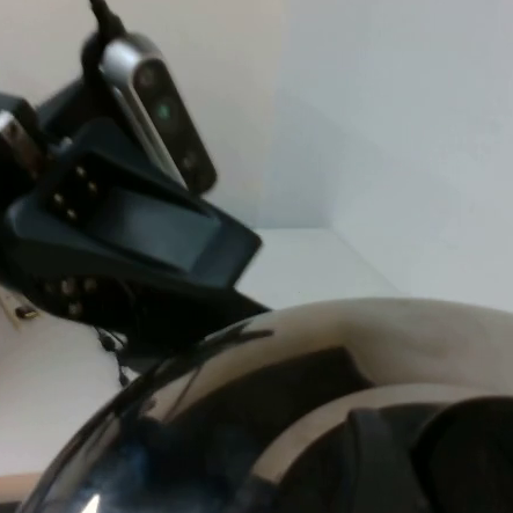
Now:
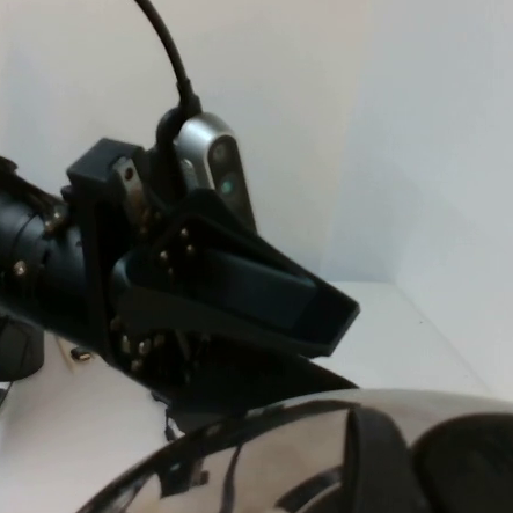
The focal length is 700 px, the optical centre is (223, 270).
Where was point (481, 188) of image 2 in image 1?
[408, 127]
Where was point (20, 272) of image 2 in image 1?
moved
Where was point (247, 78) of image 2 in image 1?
[174, 28]
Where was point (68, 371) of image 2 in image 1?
[15, 329]
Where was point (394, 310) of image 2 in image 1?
[330, 254]
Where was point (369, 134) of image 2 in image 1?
[298, 82]
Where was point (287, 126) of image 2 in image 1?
[217, 77]
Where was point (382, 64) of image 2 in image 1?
[307, 10]
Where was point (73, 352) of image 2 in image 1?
[18, 311]
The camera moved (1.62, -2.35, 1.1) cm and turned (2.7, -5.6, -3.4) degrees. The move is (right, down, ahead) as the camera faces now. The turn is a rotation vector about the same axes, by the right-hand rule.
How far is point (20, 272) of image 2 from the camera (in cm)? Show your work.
Match in image 1: it moved, so can't triangulate
Estimated depth ~ 24.9 cm
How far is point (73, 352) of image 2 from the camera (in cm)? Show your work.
Match in image 1: (18, 311)
Lens distortion: small
Corrected for the turn = (18, 311) rotated by (-2.7, 5.6, 3.4) degrees = (87, 333)
Disparity in y = 333 - 352 = -19 px
Pixels from centre = 333 - 270 = 63 px
Depth = (focal length * move down - pixels from centre * move ahead) / disparity = (700 * (-2.35) - 63 * 1.1) / (-19) = (-1645 - 69.3) / (-19) = -1714.3 / (-19) = 90.2 cm
